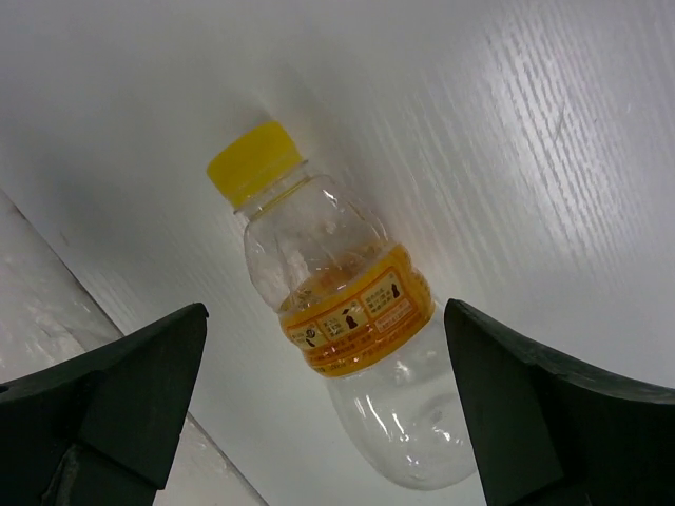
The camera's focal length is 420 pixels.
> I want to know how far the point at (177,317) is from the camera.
It's 125 mm away.
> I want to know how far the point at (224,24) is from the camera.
It's 155 mm away.
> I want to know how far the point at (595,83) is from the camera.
It's 154 mm away.
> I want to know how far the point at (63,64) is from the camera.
It's 165 mm away.
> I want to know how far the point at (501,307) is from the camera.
It's 193 mm away.
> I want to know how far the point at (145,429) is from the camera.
It's 102 mm away.
